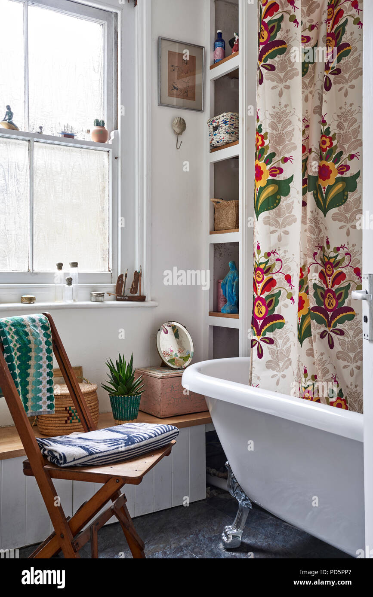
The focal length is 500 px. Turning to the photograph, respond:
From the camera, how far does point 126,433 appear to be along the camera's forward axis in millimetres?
1538

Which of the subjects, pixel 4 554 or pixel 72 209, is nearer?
pixel 4 554

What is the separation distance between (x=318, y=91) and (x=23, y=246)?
4.77 feet

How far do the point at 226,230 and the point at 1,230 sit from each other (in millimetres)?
1100

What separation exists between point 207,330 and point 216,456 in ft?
2.22

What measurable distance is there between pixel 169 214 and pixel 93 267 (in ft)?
1.63

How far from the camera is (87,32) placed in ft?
8.08

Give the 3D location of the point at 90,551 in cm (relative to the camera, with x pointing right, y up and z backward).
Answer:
(-36, -96, -187)

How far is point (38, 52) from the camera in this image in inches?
91.8

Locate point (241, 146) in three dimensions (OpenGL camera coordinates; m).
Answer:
(0.27, 0.75, -2.44)

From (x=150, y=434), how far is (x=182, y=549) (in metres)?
0.63

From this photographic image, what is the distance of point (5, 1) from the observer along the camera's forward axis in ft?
7.39

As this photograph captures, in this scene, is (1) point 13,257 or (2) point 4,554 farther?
(1) point 13,257

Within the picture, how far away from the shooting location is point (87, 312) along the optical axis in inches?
92.5

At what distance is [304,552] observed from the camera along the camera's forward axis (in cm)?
184

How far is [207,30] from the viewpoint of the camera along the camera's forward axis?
2.72 metres

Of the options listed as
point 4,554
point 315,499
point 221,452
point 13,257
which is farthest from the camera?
point 221,452

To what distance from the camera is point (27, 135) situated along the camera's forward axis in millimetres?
2273

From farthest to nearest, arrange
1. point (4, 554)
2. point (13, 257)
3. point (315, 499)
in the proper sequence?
point (13, 257) > point (4, 554) > point (315, 499)

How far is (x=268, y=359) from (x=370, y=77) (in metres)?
1.03

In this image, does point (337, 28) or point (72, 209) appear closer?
point (337, 28)

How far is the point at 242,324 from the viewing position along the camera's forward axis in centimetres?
245
